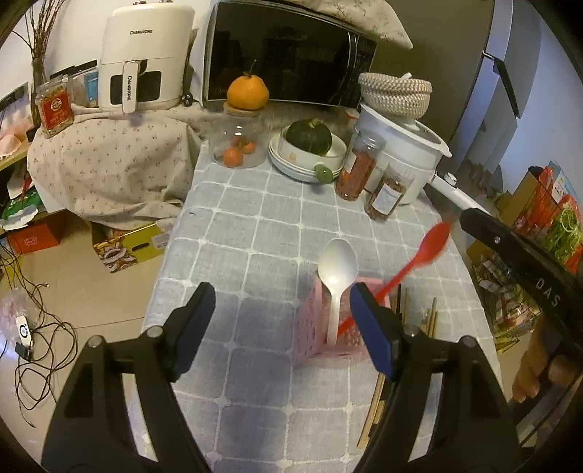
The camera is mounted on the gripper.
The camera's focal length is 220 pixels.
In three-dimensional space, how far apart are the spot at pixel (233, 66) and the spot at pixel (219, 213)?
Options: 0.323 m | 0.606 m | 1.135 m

0.323 m

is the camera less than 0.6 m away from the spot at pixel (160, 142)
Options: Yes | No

Yes

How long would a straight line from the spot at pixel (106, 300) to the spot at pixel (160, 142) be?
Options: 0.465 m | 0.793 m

0.465 m

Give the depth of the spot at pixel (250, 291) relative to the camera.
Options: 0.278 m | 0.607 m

0.278 m

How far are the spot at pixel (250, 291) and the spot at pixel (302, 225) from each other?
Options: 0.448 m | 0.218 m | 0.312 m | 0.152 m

0.152 m

